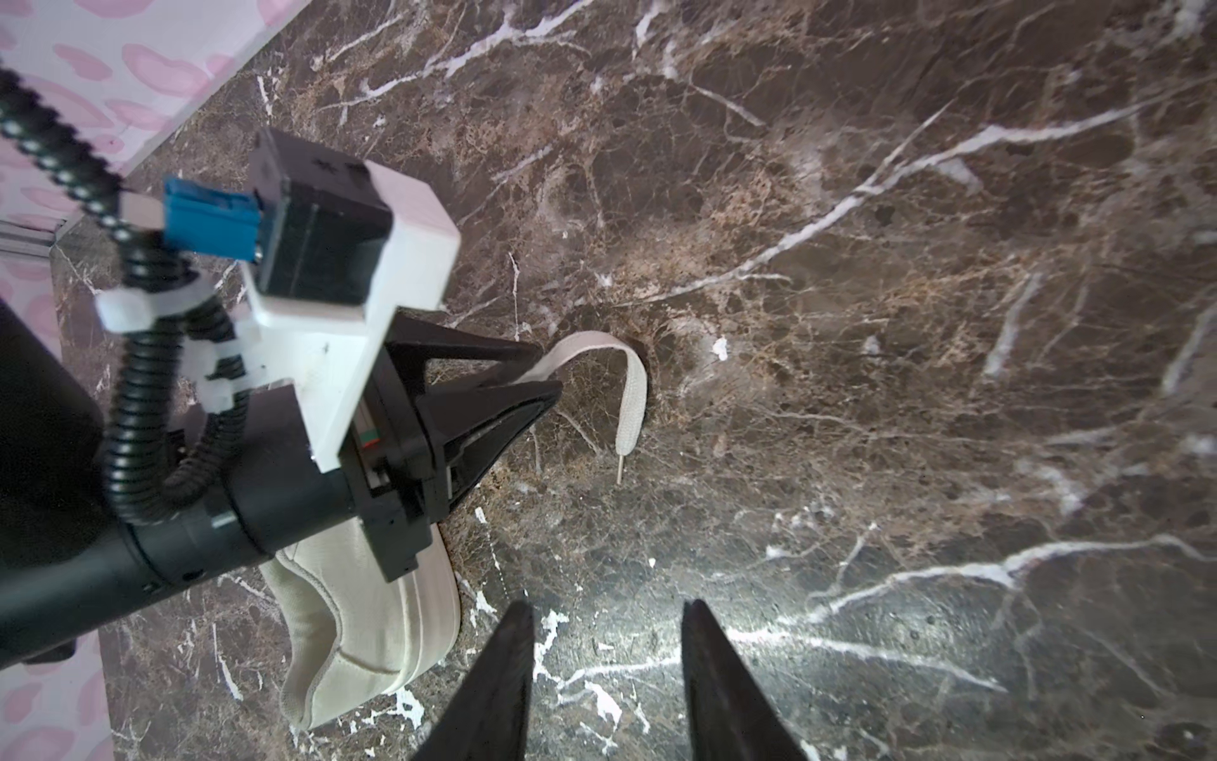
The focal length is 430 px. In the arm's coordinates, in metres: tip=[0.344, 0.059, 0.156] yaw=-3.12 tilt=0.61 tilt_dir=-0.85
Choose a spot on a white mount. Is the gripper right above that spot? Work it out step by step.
White mount: pixel (423, 223)
Going straight down, the gripper lands at: (714, 479)
Gap right in the image ≈ -0.050 m
Gap up in the image ≈ 0.089 m
Image right, in the arm's axes = (cos(yaw), sin(yaw)) = (cos(-3.12), sin(-3.12)) = (-1.000, -0.022)
Image up, in the arm's axes = (-sin(yaw), cos(yaw)) = (0.022, -1.000)
Move = gap right * image right + gap up * image up = -0.050 * (-1.000, -0.022) + 0.089 * (0.022, -1.000) = (0.052, -0.088) m
New position = tip + move = (0.344, 0.059) + (0.052, -0.088) = (0.396, -0.029) m
Distance to move = sqrt(0.052^2 + (-0.088)^2) = 0.102 m
Lined up (within 0.02 m)? 0.102 >= 0.02, so no
